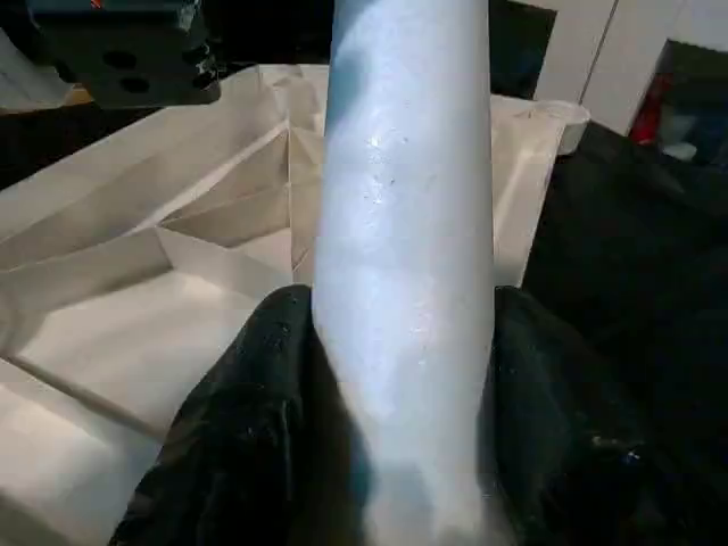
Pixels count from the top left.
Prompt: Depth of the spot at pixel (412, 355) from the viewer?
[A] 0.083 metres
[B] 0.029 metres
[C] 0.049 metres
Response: A

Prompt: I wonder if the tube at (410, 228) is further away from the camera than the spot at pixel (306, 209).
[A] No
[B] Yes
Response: A

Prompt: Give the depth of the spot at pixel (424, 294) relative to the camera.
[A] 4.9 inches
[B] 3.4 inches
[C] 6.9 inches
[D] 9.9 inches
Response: B

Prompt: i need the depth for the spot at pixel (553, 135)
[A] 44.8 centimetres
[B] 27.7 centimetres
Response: A

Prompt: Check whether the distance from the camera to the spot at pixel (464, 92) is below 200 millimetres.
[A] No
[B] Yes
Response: B

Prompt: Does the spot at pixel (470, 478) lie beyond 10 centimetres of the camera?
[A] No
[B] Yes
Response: A

